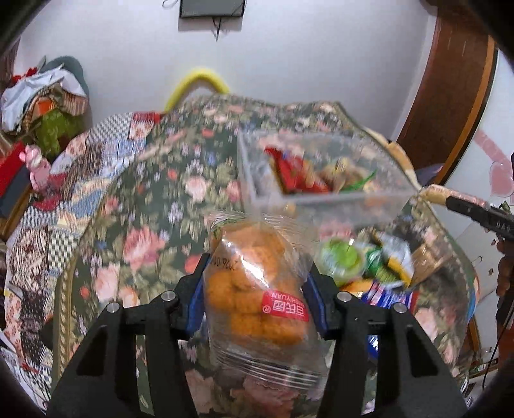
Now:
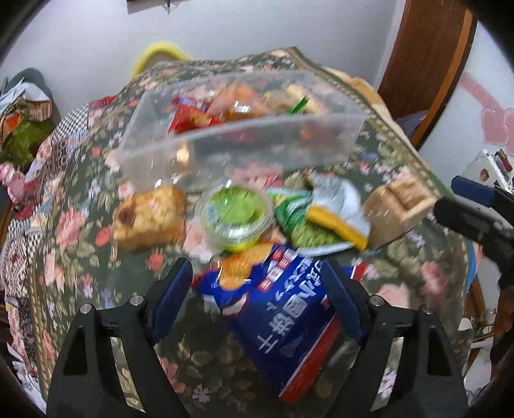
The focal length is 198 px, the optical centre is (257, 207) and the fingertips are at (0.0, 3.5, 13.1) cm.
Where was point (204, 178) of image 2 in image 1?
[299, 225]
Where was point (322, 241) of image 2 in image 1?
[390, 279]
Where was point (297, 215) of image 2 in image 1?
[376, 262]
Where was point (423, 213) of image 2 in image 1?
[443, 264]
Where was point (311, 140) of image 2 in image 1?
[374, 207]
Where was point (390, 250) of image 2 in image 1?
[422, 286]
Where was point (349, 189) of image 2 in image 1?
[406, 247]
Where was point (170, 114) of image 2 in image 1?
[261, 160]
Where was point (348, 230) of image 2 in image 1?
[403, 273]
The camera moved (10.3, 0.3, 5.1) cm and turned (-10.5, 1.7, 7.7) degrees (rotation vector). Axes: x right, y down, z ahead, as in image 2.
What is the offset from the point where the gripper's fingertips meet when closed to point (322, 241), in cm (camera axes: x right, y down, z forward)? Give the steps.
Match in image 1: (390, 279)
Lens distortion: too large to triangulate
Depth by eye ~ 13.8 cm
Right of the camera ~ 4.7 cm
Down from the camera ~ 2.5 cm
From the fingertips = (right, down, depth) - fingertips = (4.7, 2.5, 13.8) - (0.0, 3.5, 13.1) = (4.7, -1.0, 0.7) cm
If I closed now, would that point be between the fingertips? maybe
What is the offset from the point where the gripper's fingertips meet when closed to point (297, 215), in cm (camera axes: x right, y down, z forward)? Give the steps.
Match in image 1: (376, 262)
Lens distortion: too large to triangulate
Depth by eye ~ 14.9 cm
Right of the camera = (x - centre x) * depth / focal length = (297 - 257) * 14.9 / 198 = 3.0 cm
Down from the camera = (y - centre y) * depth / focal length = (215 - 207) * 14.9 / 198 = 0.6 cm
From the fingertips = (right, down, depth) - fingertips = (3.0, 0.6, 14.9) - (0.0, 3.5, 13.1) = (3.0, -2.9, 1.8) cm
If I closed now, would that point be between the fingertips? no
